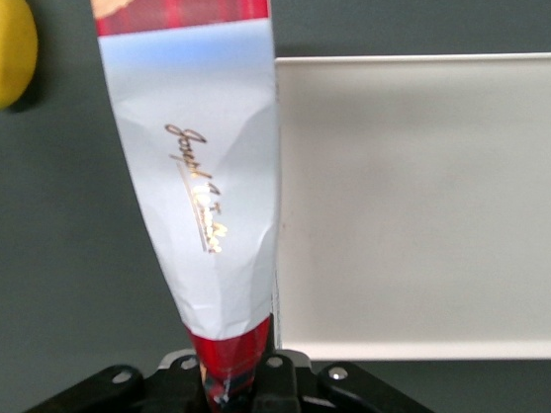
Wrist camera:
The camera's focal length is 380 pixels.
Kindly provide the distance between the red cookie box at (199, 176) and the tray at (420, 210). Measure in cm. Round it.
27 centimetres
How far does the red cookie box at (199, 176) lie from the point of view of this shot? Measure in cm. Round it.
8 centimetres
How far is the surface at (400, 123) located from the surface at (255, 288)? Measure in cm. Round it.
23 centimetres
What's the 3D distance the surface at (278, 187) to the surface at (539, 182)? Measure in cm. Round it.
29 centimetres
How much distance separates the camera from the tray at (420, 210)? Measure in cm. Round it.
31 centimetres
How far into the scene is the surface at (472, 24), counting from the camera? Measure in cm. Round it.
25 centimetres
Please determine how far apart the surface at (472, 24) and the surface at (439, 391) are. Measure in cm. Round it.
32 centimetres
